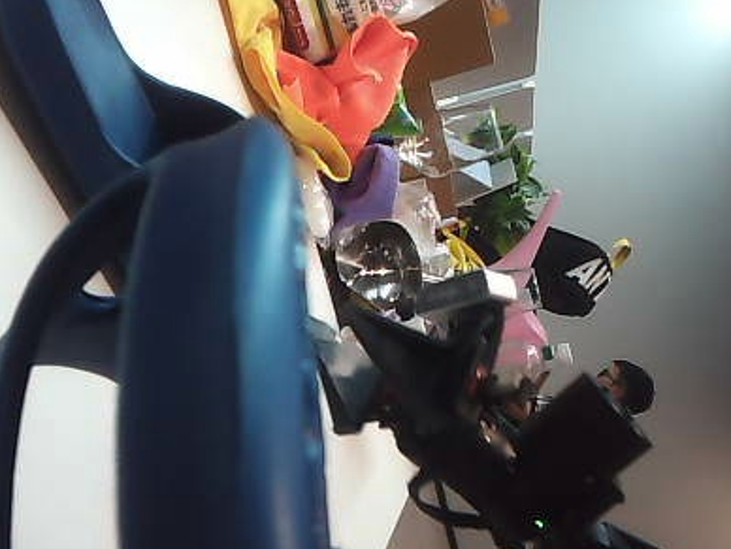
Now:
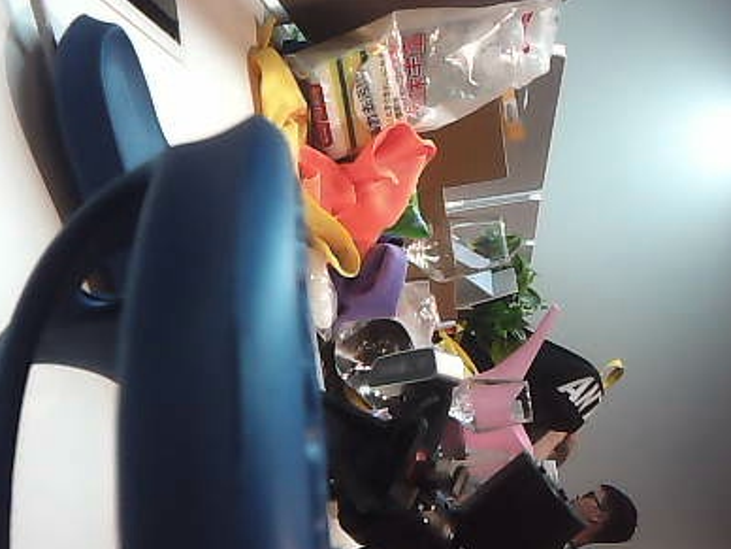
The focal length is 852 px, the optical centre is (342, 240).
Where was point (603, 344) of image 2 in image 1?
[608, 224]
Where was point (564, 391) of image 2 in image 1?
[573, 276]
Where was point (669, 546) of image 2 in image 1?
[689, 413]
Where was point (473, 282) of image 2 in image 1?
[470, 175]
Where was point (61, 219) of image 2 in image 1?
[26, 147]
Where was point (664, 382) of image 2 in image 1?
[672, 256]
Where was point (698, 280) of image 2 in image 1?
[700, 151]
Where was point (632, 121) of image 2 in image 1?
out of view
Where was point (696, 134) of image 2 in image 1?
[688, 2]
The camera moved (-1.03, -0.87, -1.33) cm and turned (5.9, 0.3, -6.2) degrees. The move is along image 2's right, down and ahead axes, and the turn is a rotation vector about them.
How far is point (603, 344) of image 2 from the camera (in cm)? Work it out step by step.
Same point in image 1: (608, 224)
Lens distortion: small
Corrected for the turn = (608, 224) rotated by (-5.9, -0.3, 6.2) degrees = (600, 340)
Parallax in y = 340 - 344 = -4 px, too small to triangulate
Depth by eye ≈ 422.3 cm
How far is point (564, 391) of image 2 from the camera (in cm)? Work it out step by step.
Same point in image 1: (573, 276)
Lens distortion: small
Corrected for the turn = (573, 276) rotated by (-5.9, -0.3, 6.2) degrees = (561, 389)
Parallax in x = 561 - 564 = -3 px, too small to triangulate
Depth by eye ≈ 206.6 cm
